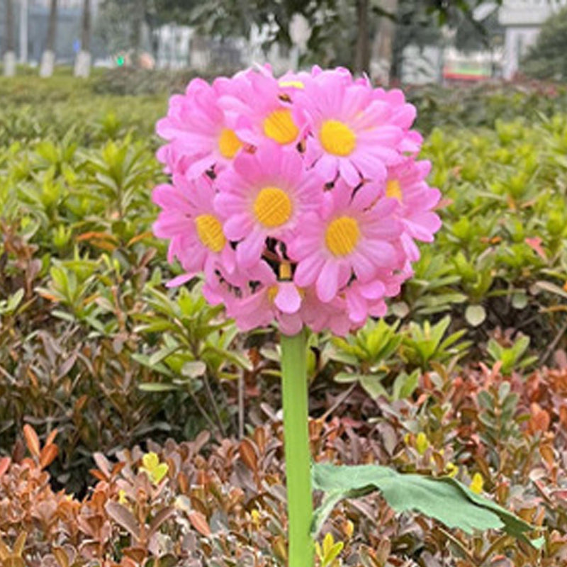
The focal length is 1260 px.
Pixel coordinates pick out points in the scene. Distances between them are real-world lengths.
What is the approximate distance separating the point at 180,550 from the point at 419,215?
26.2 inches

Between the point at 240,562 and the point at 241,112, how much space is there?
2.23ft

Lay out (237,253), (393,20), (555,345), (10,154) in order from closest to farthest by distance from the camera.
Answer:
(237,253) → (555,345) → (10,154) → (393,20)

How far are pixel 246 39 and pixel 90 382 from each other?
9.30 meters

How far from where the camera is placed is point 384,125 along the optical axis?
1.34 m

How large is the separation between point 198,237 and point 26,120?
250 inches

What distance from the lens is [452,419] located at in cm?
238

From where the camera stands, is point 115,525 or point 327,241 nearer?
point 327,241

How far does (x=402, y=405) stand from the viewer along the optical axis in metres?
2.39

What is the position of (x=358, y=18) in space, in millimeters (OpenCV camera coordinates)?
(593, -2107, 10000)

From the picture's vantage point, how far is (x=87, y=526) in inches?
71.0

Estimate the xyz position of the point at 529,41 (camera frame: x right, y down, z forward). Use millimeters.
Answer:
(13060, -12835, 66812)

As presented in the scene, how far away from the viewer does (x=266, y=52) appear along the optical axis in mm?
10094

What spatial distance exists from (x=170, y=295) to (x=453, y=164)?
2337mm

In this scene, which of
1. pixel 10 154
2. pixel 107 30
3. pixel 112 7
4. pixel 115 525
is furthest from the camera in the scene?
pixel 107 30

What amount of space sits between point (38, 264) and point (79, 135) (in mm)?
3597

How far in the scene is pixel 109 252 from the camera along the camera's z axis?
11.5 ft

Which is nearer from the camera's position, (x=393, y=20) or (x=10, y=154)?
(x=10, y=154)

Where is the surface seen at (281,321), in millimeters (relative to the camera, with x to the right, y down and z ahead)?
(-2, 40, 1320)

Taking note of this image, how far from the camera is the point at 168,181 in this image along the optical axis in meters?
4.41

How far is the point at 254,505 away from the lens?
77.1 inches

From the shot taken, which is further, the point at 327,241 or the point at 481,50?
the point at 481,50

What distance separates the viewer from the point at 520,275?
3.41m
